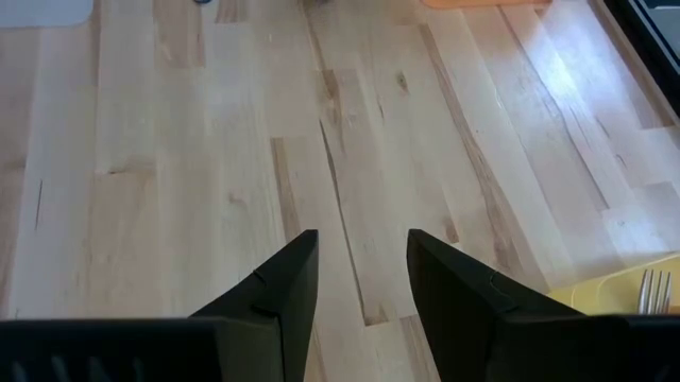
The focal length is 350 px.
Getting the TCP in line with the fork at pixel column 655, row 296 takes 23.5 cm to the right and 11.6 cm down.
The forward offset of the fork at pixel column 655, row 296 from the gripper's fingertips along the gripper's axis is 12.5 cm.
